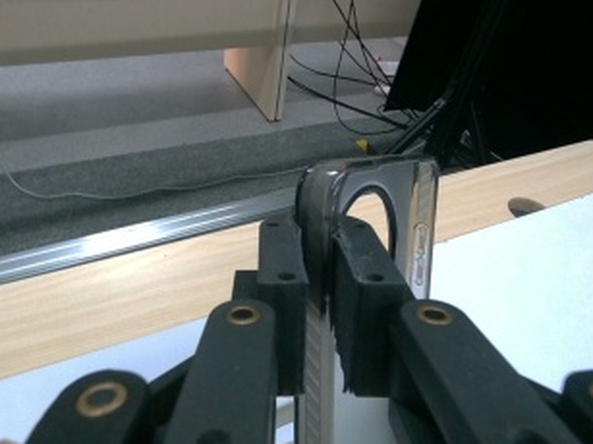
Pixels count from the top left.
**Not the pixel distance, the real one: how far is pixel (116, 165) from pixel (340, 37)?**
around 3.3 feet

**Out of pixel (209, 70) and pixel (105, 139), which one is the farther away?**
pixel (209, 70)

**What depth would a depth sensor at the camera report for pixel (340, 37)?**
around 5.5 feet

